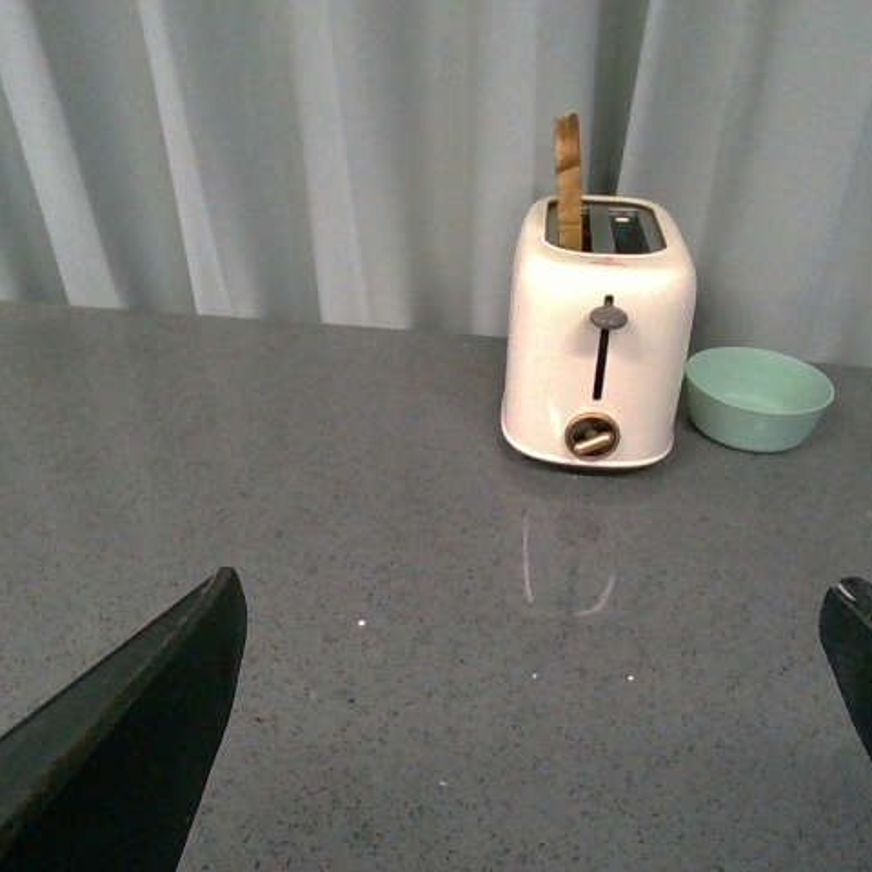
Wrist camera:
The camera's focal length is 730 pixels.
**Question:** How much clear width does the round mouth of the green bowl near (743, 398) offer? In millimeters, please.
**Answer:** 121

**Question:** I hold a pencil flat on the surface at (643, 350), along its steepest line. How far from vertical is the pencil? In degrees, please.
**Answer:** 1

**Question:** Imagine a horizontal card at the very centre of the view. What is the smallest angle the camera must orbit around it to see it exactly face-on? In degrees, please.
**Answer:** 59

